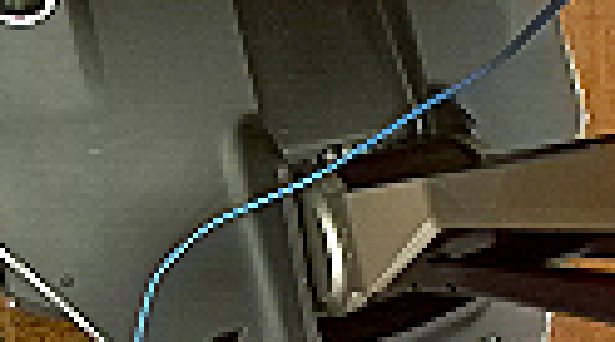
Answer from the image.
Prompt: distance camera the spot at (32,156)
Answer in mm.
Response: 350mm

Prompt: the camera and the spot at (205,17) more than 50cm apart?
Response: no

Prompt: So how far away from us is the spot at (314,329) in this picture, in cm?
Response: 39.4cm

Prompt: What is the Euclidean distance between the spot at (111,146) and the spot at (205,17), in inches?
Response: 5.5in

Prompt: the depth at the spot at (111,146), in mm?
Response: 370mm

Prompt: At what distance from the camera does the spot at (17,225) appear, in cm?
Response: 34.3cm

